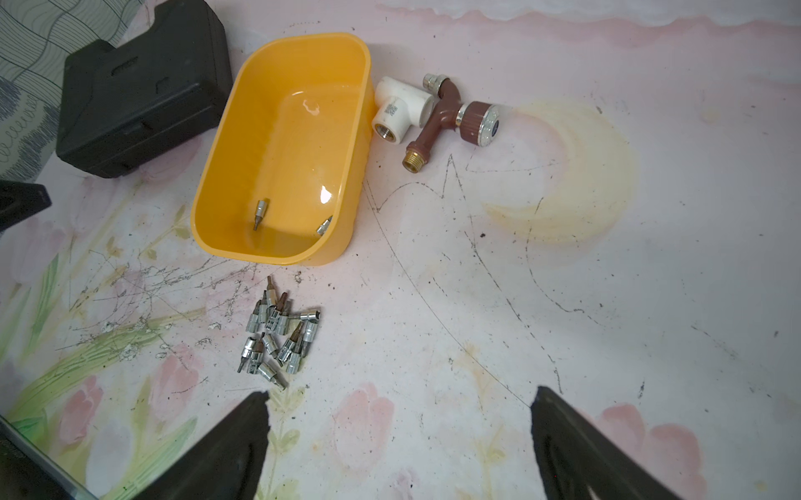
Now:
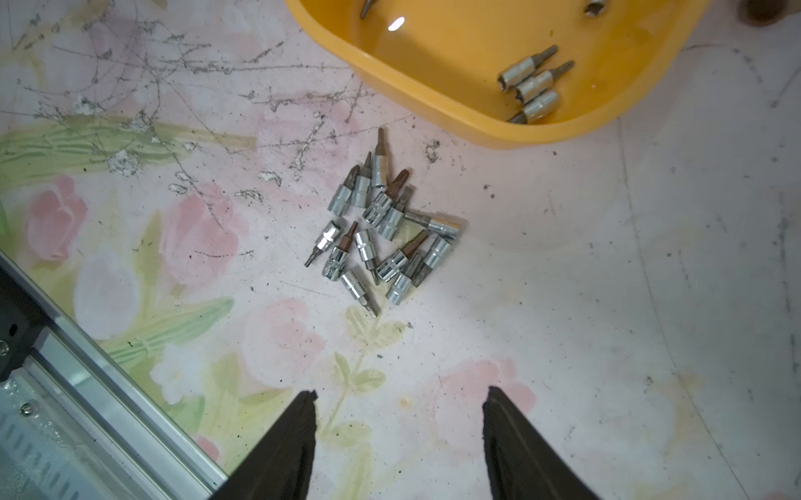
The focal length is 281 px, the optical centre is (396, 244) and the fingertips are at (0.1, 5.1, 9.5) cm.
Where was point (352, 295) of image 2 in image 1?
[267, 380]
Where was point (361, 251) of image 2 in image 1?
[267, 348]
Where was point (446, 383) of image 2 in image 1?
[337, 418]
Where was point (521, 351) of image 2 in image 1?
[374, 374]
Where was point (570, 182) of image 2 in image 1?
[369, 265]
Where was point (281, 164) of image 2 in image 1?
[220, 316]
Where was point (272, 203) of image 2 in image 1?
[217, 341]
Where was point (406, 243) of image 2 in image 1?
[293, 333]
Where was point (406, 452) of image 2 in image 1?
[325, 490]
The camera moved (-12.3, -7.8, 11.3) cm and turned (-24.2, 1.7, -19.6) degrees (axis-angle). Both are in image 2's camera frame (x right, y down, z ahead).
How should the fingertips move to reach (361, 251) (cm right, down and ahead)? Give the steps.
Match in image 1: (267, 348)
Lens distortion: small
Corrected for the turn = (267, 348) rotated by (24.2, -1.7, 19.6) degrees = (254, 178)
Disparity in x = 254 − 361 = -107 px
Pixels from centre = 254 − 396 = -142 px
Depth = (focal length × move right − pixels from centre × move ahead) ÷ disparity = (281 × (-12.3) − (-142) × 11.3) ÷ (-107) = (-3456.3 − (-1604.6)) ÷ (-107) = -1851.7 ÷ (-107) = 17.3 cm
Right of the camera = (x − centre x) × depth ÷ focal length = (361 − 396) × 17.3 ÷ 281 = -2.2 cm
Down from the camera = (y − centre y) × depth ÷ focal length = (251 − 244) × 17.3 ÷ 281 = 0.4 cm
From the fingertips = (right, down, depth) − fingertips = (-2.2, 0.4, 17.3) − (0.1, 5.1, 9.5) = (-2.3, -4.7, 7.8) cm
Is that point where the fingertips would close? no
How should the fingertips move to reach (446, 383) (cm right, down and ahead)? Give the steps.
Match in image 1: (337, 418)
Lens distortion: small
Corrected for the turn = (337, 418) rotated by (24.2, -1.7, 19.6) degrees = (307, 258)
Disparity in x = 307 − 446 = -139 px
Pixels from centre = 307 − 396 = -89 px
Depth = (focal length × move right − pixels from centre × move ahead) ÷ disparity = (281 × (-12.3) − (-89) × 11.3) ÷ (-139) = (-3456.3 − (-1005.7)) ÷ (-139) = -2450.6 ÷ (-139) = 17.6 cm
Right of the camera ≈ 3.1 cm
Down from the camera ≈ 8.1 cm
From the fingertips = (right, down, depth) − fingertips = (3.1, 8.1, 17.6) − (0.1, 5.1, 9.5) = (3.0, 3.0, 8.1) cm
Is that point where the fingertips would close? no
